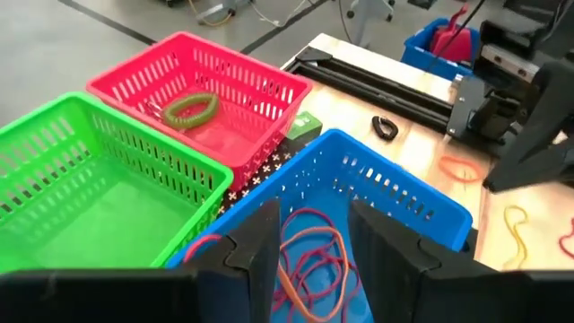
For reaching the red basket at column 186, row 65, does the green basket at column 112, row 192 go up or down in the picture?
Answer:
up
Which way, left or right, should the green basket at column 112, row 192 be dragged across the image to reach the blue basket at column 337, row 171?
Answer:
right
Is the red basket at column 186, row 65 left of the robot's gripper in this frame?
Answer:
yes
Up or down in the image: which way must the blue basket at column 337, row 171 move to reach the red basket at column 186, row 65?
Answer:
up
